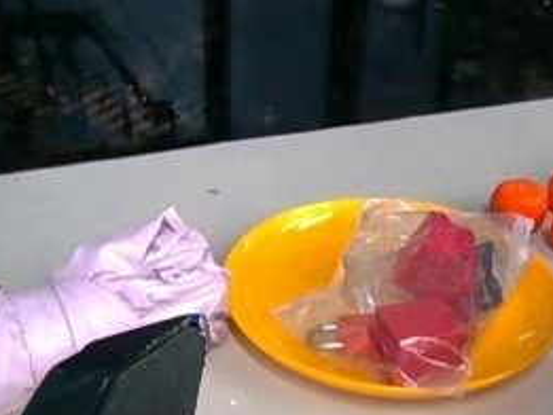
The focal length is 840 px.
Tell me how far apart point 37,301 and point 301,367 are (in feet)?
0.411

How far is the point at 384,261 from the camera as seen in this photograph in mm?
465

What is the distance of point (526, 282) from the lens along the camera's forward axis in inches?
18.93

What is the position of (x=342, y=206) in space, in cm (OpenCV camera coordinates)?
(4.2, 0.0, 53.7)

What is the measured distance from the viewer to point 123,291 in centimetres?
40.3

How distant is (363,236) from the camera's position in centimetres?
49.3

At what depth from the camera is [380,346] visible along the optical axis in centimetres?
41.5

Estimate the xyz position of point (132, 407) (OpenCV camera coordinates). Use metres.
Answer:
(-0.013, 0.019, 0.079)

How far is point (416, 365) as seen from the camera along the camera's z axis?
1.298 feet

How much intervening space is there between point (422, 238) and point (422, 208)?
6.2 cm

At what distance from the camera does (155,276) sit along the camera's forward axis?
0.412 meters

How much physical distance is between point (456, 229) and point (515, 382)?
0.097 m

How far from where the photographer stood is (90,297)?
1.313 feet

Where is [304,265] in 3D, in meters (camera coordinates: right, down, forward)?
(0.017, 0.035, 0.503)

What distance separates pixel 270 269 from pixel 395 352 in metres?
0.110

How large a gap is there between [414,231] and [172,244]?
0.471 feet

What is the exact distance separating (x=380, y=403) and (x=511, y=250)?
14.3 centimetres

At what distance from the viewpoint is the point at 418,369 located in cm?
39.4
